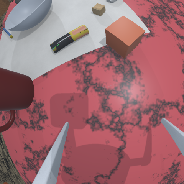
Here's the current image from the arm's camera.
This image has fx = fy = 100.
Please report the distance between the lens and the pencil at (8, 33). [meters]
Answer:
0.185 meters
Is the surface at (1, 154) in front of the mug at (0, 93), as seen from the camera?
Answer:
No
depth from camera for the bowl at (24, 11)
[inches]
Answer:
6.5 inches
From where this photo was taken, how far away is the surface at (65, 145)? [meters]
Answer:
0.143 meters
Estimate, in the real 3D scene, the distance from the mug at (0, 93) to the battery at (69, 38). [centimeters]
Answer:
12.6 centimeters
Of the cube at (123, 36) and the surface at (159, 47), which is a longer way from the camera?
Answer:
The surface at (159, 47)
